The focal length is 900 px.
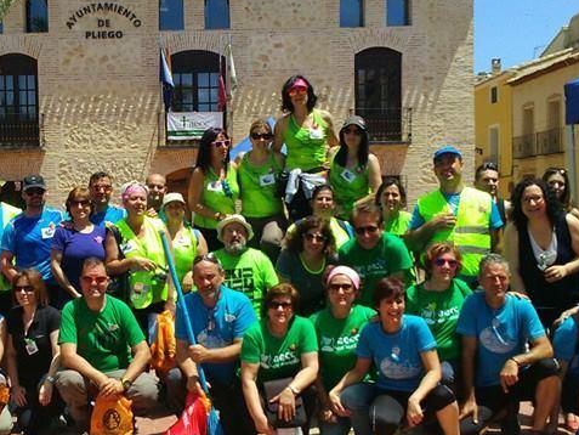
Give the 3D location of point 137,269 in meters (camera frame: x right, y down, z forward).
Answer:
(-1.09, 0.37, 6.43)

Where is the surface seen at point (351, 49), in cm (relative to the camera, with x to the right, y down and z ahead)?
(180, -498, 2726)

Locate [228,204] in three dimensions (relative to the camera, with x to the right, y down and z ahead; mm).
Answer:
(-478, -100, 7071)

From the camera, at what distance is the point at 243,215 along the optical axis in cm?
722

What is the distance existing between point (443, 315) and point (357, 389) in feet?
2.79

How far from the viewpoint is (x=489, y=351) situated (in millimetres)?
5855

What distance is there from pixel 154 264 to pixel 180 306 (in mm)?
824

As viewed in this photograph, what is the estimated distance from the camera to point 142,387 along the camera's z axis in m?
5.87

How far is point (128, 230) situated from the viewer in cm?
658

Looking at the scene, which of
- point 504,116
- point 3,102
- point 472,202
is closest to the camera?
point 472,202

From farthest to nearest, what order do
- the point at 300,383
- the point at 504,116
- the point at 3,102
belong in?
1. the point at 504,116
2. the point at 3,102
3. the point at 300,383

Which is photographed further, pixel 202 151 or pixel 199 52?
pixel 199 52

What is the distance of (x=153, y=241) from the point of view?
6550 mm

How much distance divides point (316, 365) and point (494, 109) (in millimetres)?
38206

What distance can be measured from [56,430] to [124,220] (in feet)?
5.25

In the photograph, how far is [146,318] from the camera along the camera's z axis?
6.61 metres

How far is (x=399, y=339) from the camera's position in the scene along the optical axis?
5.54 m

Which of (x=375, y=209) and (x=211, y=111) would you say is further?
(x=211, y=111)

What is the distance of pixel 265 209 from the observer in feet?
23.4

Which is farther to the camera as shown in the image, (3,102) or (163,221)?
(3,102)

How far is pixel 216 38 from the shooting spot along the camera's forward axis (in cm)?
2693

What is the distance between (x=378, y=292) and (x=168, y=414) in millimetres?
2259

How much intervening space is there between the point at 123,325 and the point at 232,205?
158cm
